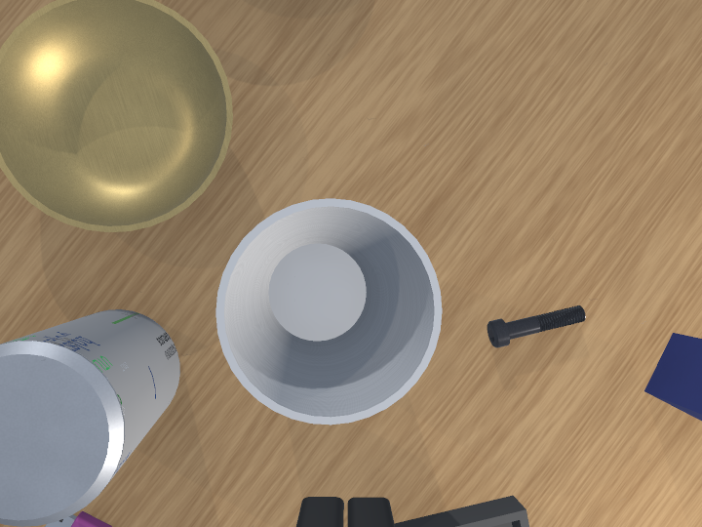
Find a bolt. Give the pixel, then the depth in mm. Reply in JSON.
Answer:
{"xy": [532, 325], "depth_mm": 344}

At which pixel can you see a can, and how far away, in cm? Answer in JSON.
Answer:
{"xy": [77, 410], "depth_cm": 21.4}

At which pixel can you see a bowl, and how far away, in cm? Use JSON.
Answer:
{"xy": [111, 112], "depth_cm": 32.7}

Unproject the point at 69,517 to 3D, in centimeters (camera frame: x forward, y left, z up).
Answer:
(32.6, 14.9, -13.5)

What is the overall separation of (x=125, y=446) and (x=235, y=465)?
127 millimetres

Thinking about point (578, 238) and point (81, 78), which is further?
point (578, 238)

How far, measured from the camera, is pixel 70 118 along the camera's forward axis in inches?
12.79

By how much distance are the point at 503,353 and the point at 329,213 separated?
0.535 ft

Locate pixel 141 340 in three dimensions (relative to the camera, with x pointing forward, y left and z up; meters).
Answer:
(0.285, 0.097, -0.036)

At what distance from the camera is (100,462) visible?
0.216 metres

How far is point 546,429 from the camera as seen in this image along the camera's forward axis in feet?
1.178

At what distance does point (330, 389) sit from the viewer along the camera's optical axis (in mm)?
263

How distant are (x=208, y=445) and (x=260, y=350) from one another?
4.00 inches

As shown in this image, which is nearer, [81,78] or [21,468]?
[21,468]

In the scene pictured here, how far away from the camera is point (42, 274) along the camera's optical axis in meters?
0.329

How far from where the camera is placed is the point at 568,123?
14.03 inches

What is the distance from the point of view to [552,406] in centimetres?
35.9

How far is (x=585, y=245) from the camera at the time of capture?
0.359m

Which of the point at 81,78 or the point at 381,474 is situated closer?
the point at 81,78

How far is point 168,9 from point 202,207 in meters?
0.101

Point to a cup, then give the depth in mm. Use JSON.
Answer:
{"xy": [329, 311], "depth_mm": 341}
